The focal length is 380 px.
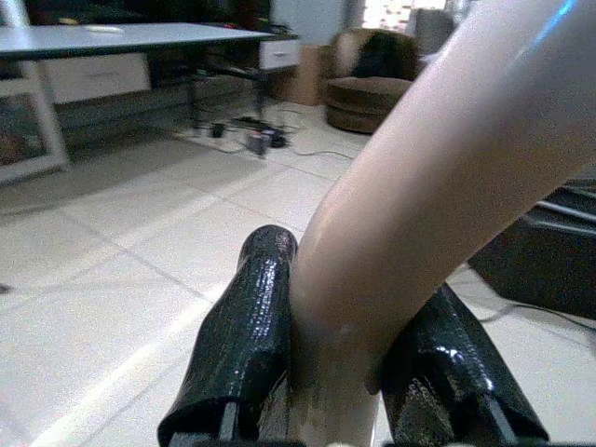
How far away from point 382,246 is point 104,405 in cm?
98.0

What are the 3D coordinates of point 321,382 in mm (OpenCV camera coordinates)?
(5, 30, 69)

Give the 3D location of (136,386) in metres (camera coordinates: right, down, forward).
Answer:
(-0.367, 0.385, 0.869)

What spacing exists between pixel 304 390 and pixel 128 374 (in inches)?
38.10

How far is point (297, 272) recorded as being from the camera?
0.065 meters

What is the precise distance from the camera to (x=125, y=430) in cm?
79.3

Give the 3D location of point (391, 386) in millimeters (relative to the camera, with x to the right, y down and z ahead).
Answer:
(16, 29, 65)

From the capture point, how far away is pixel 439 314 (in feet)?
0.197

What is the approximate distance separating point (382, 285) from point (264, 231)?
4.6 cm

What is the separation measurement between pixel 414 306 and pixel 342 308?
0.037 feet

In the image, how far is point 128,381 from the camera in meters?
0.876

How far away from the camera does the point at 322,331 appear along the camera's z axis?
63 millimetres

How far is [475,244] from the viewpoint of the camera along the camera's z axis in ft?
0.188

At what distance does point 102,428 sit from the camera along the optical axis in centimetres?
79.5

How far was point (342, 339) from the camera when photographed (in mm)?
62

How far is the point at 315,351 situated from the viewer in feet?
0.214

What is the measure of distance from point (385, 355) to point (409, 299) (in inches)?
0.56
